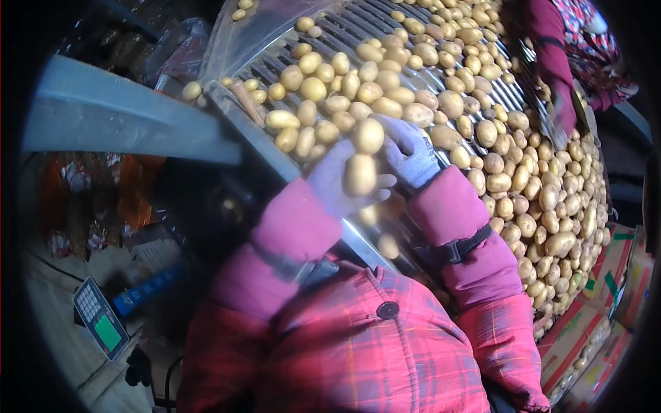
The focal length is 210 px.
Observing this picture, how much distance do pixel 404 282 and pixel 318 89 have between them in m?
0.326

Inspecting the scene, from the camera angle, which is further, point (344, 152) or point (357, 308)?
point (344, 152)

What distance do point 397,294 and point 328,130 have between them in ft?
0.849

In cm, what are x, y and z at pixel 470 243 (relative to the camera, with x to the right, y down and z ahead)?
(16.9, 4.9, 23.0)

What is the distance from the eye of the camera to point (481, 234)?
227 millimetres

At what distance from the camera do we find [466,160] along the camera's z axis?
1.102 feet

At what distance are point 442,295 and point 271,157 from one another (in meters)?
0.396

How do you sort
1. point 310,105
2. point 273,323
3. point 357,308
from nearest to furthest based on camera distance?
point 357,308, point 273,323, point 310,105

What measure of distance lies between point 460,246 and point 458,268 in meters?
0.030

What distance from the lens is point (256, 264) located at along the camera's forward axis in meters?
0.241

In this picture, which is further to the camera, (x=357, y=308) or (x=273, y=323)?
(x=273, y=323)

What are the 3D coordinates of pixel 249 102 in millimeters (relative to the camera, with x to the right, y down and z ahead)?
(-149, -173, 304)

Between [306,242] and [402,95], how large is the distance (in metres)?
0.281

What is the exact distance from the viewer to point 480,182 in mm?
330

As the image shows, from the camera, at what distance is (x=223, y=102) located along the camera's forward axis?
309mm

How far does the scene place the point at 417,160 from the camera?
0.811ft

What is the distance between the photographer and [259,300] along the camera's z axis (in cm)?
23.2

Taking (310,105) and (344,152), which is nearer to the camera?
(344,152)

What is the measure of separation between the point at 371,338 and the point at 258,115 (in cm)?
36.1

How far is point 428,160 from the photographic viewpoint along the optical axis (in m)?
0.246

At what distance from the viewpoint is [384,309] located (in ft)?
0.577

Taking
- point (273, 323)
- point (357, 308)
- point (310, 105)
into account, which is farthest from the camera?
point (310, 105)

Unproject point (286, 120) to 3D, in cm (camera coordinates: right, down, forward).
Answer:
(-8.8, -14.3, 32.9)
